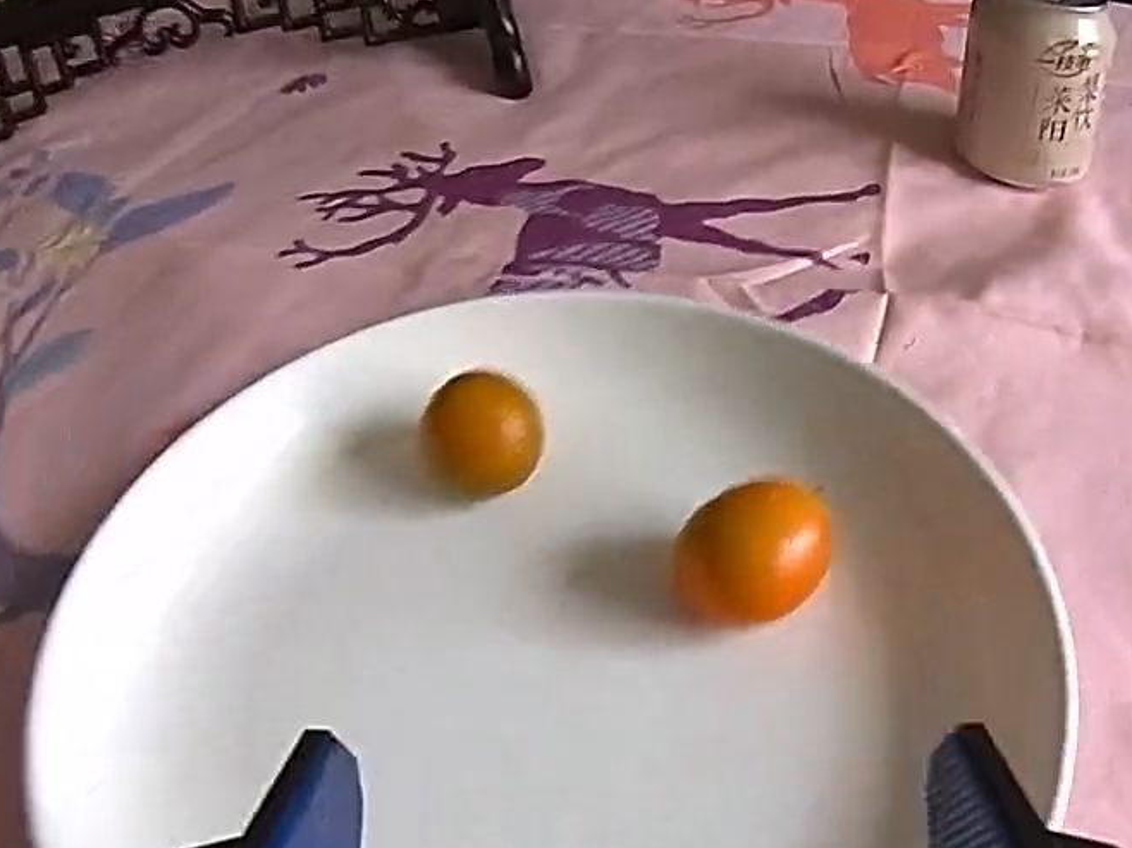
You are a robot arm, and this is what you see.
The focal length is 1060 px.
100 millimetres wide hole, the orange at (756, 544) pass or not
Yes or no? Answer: Yes.
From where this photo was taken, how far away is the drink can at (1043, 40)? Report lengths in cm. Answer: Roughly 38.4 centimetres.
